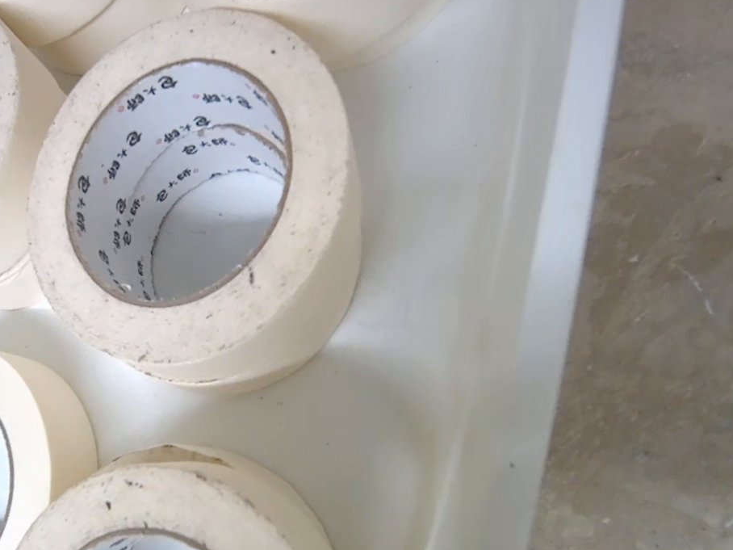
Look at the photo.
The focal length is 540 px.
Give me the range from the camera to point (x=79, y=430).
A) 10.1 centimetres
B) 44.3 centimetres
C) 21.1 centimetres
C
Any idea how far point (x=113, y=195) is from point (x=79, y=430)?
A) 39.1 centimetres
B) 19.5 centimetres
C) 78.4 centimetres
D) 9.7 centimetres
D
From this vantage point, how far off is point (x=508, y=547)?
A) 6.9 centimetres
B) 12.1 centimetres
B
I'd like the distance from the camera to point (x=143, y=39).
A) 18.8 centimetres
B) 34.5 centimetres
A
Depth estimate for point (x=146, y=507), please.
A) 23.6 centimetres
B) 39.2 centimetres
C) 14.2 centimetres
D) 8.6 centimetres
C
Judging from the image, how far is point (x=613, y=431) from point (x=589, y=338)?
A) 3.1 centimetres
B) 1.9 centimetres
A
